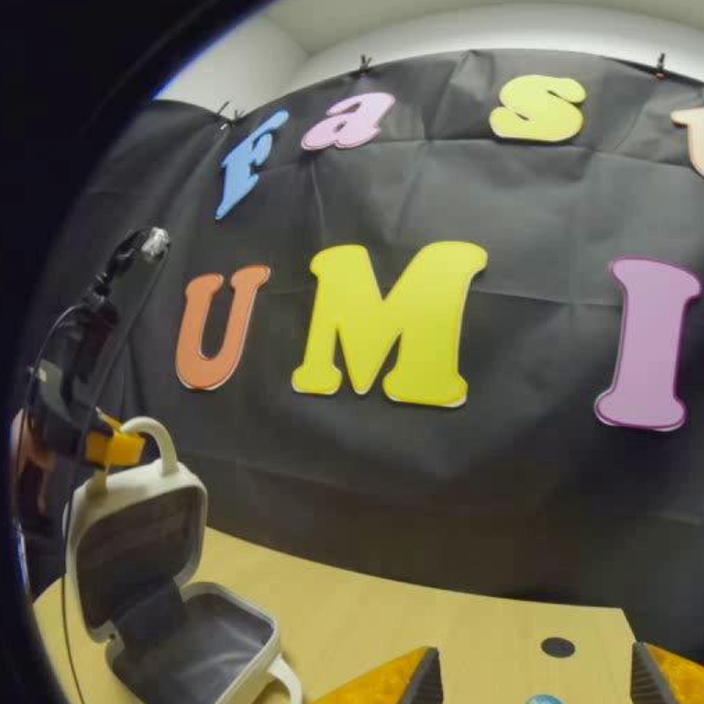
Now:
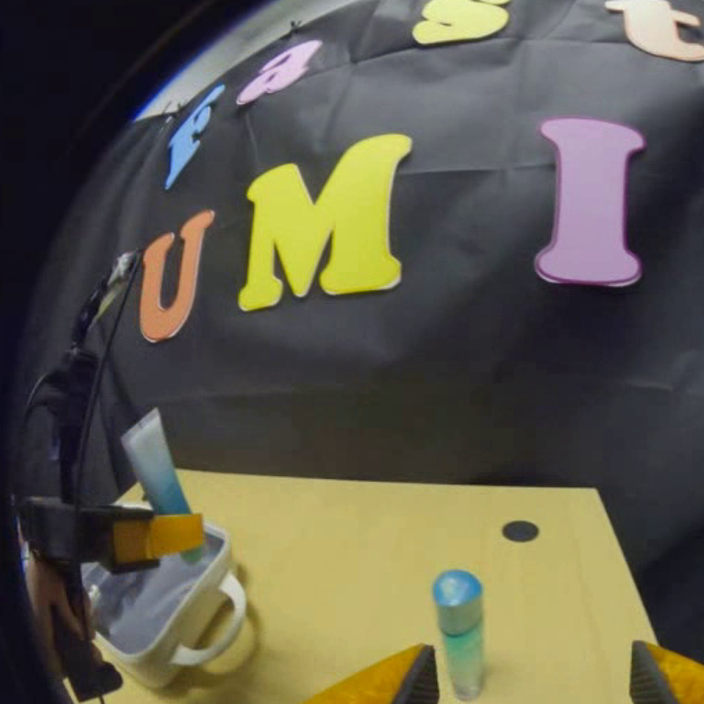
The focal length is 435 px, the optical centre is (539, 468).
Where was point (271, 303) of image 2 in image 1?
[327, 391]
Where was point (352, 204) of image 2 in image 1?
[422, 312]
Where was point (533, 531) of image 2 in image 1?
[570, 648]
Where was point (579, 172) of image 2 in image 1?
[642, 318]
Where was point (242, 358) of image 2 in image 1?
[290, 438]
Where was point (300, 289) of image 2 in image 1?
[361, 386]
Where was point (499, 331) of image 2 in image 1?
[554, 461]
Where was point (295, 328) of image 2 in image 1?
[350, 423]
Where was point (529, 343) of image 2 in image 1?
[580, 475]
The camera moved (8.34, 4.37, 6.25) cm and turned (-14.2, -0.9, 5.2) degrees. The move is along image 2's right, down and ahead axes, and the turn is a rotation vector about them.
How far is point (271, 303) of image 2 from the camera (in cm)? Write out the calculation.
Match in image 1: (327, 391)
Lens distortion: too large to triangulate
Depth ≈ 60.6 cm
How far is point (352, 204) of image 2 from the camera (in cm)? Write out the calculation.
Match in image 1: (422, 312)
Lens distortion: too large to triangulate
Depth ≈ 52.9 cm
